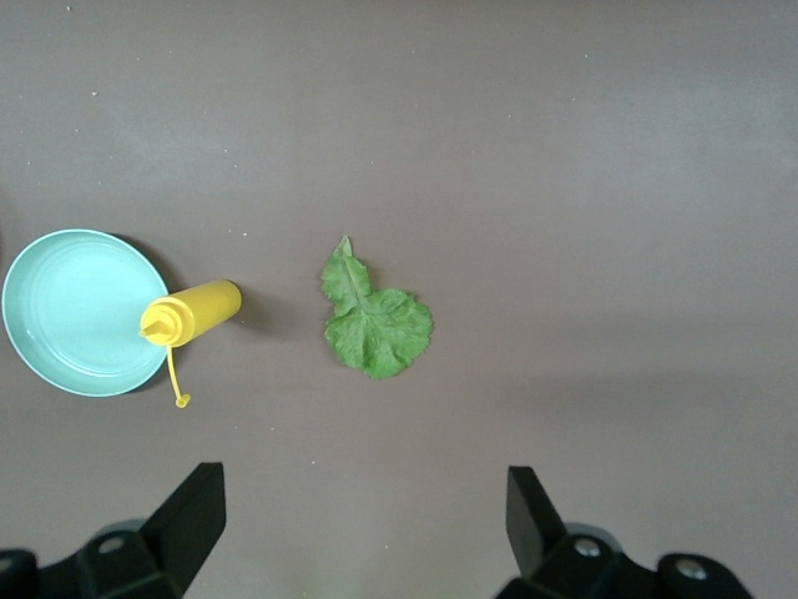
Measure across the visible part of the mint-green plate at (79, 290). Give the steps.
True span ≈ 19.6 cm
Edge pixels: (84, 230), (84, 394)
Span in the image = 394 - 230 = 164 px
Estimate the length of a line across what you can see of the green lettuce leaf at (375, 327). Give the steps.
True span ≈ 14.5 cm
Edge pixels: (321, 279), (413, 360)
Span in the image = √((413 - 321)² + (360 - 279)²) = 123 px
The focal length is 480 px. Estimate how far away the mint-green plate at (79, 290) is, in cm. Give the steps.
Depth = focal length × true span / span in the image = 480 × 19.6 / 164 = 57.4 cm
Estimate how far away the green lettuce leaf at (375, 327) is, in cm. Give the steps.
Depth = focal length × true span / span in the image = 480 × 14.5 / 123 = 56.6 cm
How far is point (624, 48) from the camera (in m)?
0.519
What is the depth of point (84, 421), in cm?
60.6
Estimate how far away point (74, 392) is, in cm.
57.0
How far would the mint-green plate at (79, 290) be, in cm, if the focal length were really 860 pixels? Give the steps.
Depth = focal length × true span / span in the image = 860 × 19.6 / 164 = 102.8 cm
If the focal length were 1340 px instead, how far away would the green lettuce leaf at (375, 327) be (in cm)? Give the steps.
Depth = focal length × true span / span in the image = 1340 × 14.5 / 123 = 158.0 cm
